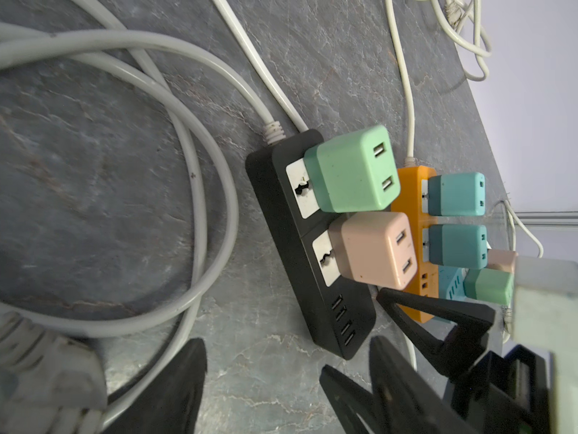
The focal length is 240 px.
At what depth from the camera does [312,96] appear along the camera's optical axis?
207 mm

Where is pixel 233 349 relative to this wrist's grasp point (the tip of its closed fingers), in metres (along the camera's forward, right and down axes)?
(0.066, -0.033, 0.032)

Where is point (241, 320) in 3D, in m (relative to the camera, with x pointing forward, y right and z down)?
(0.164, -0.032, 0.065)

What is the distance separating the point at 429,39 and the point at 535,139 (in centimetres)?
39.1

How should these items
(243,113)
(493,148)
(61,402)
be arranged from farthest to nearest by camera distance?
(493,148), (243,113), (61,402)

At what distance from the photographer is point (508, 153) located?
0.592 metres

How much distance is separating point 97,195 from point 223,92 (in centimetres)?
9.3

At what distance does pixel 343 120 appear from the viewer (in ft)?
0.762

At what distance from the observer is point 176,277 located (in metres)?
0.138

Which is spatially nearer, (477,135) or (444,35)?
(444,35)

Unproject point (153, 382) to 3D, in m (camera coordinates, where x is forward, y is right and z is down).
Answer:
(0.068, -0.038, 0.044)

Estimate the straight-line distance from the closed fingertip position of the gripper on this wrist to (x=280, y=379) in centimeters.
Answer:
11.0

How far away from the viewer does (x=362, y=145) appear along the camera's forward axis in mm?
124

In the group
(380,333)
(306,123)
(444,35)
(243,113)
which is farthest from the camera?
(444,35)

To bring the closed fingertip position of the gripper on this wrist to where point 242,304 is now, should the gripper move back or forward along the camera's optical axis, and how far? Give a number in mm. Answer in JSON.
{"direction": "forward", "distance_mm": 70}

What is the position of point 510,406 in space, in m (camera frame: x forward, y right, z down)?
(0.137, 0.120, 0.096)

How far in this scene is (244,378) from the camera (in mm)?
165

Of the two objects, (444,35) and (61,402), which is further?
(444,35)

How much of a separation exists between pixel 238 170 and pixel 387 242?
3.99 inches

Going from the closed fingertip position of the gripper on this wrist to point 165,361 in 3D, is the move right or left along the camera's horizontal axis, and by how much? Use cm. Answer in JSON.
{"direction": "left", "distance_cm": 6.4}

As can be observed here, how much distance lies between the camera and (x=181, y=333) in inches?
5.34

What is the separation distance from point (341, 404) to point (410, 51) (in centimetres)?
37.3

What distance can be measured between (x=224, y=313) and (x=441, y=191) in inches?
9.66

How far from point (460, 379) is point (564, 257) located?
0.775 m

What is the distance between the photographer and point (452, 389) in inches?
7.51

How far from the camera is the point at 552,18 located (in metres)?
0.379

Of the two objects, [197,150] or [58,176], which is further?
[197,150]
